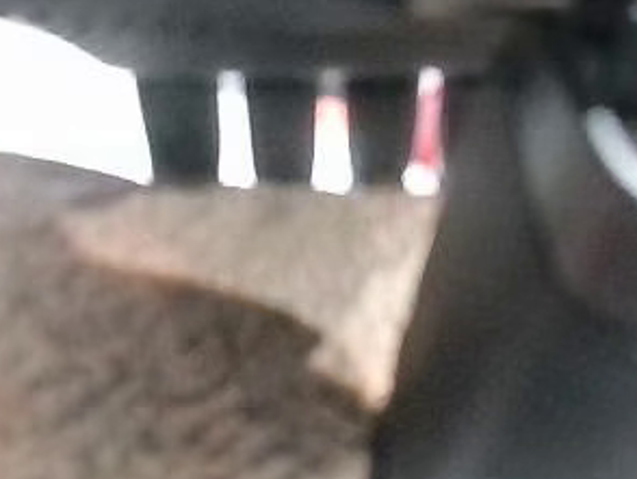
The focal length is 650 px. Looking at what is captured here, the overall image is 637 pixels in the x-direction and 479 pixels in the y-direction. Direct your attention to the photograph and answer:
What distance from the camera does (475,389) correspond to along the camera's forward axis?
60 millimetres

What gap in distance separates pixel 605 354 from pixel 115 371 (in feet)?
0.206

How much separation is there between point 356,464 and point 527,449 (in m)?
0.033

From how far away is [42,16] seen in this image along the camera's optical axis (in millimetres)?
65

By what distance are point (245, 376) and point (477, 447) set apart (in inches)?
1.44

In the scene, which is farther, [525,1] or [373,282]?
[373,282]

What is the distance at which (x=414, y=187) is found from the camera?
10.9 centimetres

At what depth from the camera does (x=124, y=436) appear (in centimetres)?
8.6

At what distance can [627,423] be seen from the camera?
0.178ft

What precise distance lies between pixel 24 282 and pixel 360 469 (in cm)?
5.2

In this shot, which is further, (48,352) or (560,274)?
(48,352)

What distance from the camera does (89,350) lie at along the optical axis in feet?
0.291

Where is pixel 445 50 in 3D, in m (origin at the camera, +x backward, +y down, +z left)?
(-0.067, -0.019, -0.013)

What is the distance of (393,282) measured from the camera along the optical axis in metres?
0.091

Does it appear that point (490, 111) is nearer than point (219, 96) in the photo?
Yes

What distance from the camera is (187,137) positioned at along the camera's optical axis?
11.3 cm

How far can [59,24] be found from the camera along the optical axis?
0.066m

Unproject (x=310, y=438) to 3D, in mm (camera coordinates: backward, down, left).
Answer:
(-87, 27, 1)

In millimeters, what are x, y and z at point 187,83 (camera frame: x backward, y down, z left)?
(-100, -23, 20)

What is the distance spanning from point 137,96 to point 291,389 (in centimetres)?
5.5
